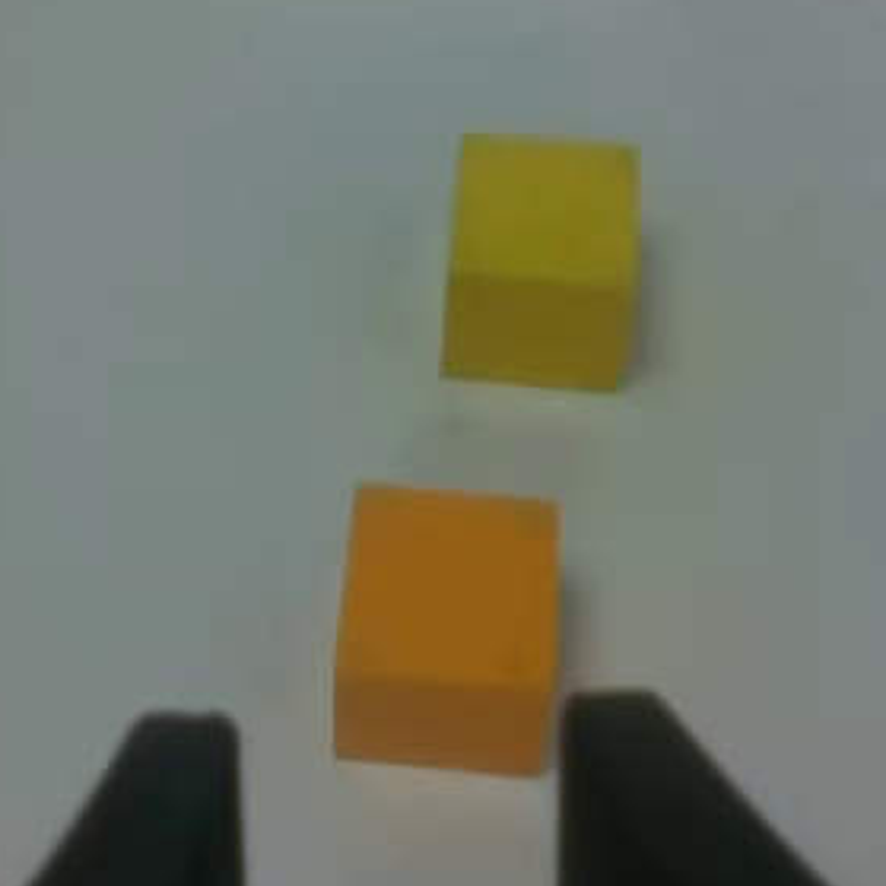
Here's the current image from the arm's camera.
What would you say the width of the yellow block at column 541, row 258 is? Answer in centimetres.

4.1 centimetres or so.

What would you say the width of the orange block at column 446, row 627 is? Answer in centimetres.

4.1 centimetres or so.

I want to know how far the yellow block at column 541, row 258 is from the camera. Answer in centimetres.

It's roughly 41.3 centimetres from the lens.

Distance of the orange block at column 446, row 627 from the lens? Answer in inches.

14.3 inches from the camera.

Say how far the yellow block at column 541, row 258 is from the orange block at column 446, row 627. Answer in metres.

Around 0.090 metres.

